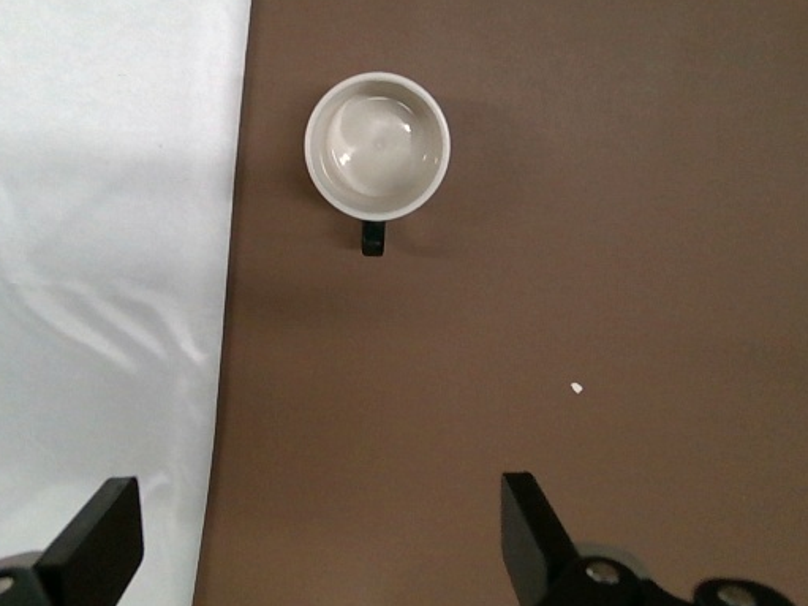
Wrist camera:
Q: Tell me the gap between the fingertips and the cup.
A: Roughly 35.4 centimetres
